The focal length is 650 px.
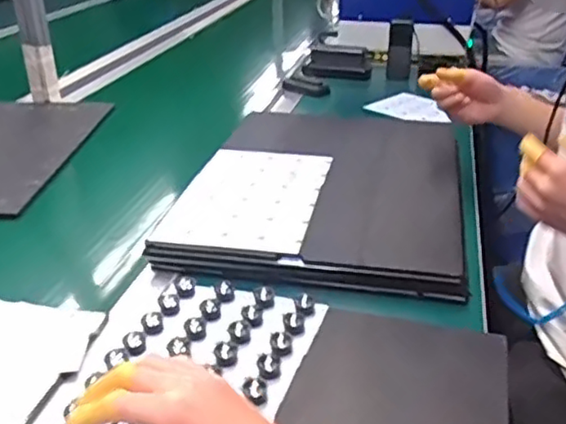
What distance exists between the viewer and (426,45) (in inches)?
60.00

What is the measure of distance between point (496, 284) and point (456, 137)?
9.86 inches

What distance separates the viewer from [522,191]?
689mm

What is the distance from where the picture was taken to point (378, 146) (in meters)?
0.991

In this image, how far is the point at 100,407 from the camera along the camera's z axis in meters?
0.402

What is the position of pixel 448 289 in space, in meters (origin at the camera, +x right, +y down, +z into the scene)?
(0.178, 0.083, 0.685)

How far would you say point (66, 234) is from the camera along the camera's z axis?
137.1 cm

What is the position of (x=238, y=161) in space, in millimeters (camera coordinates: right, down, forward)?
(-63, -72, 926)

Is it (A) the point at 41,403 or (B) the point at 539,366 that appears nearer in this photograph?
(A) the point at 41,403

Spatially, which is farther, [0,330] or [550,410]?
[550,410]

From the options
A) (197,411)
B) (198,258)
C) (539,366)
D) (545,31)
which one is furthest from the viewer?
(545,31)

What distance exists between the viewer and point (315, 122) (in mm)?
1037

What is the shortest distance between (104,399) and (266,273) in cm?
33.8

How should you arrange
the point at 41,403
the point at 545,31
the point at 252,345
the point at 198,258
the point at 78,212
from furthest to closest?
the point at 545,31, the point at 78,212, the point at 198,258, the point at 252,345, the point at 41,403

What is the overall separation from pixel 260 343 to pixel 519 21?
6.264ft

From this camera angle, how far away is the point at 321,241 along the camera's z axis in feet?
2.461

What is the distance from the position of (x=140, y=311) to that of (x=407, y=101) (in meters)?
0.792

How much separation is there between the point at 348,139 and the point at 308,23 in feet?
6.532

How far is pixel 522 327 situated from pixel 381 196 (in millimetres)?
272

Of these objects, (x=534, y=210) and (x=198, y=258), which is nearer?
(x=534, y=210)

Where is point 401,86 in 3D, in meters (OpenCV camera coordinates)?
(0.274, -0.290, 1.481)

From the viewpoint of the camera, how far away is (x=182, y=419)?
382 millimetres

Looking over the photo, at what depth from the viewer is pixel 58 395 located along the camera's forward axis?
57.4 cm
